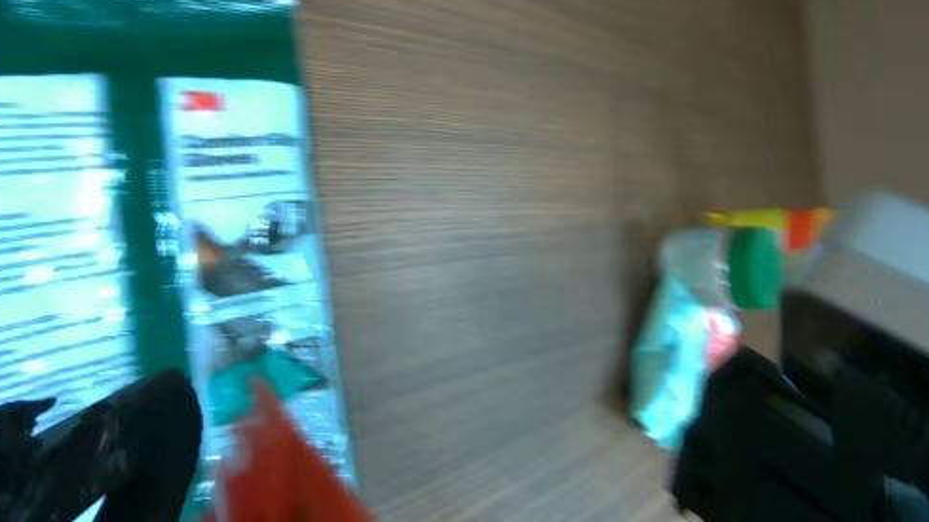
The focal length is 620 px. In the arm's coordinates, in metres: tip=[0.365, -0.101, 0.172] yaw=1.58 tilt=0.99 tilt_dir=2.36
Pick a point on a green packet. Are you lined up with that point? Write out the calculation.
Green packet: pixel (120, 255)
Where the gripper would land if lowered vertically: (150, 334)
Offset right in the picture ≈ -0.012 m
Offset up in the picture ≈ 0.027 m
Picture right, in the arm's axes = (cos(yaw), sin(yaw)) = (cos(1.58), sin(1.58)) = (-0.009, 1.000)
Picture up, in the arm's axes = (-sin(yaw), cos(yaw)) = (-1.000, -0.009)
Move = offset right * picture right + offset up * picture up = -0.012 * (-0.009, 1.000) + 0.027 * (-1.000, -0.009) = (-0.027, -0.012) m
New position = tip + move = (0.365, -0.101) + (-0.027, -0.012) = (0.338, -0.113) m
Distance to move = sqrt((-0.027)^2 + (-0.012)^2) = 0.030 m
Lined up (within 0.02 m)? 0.030 >= 0.02, so no
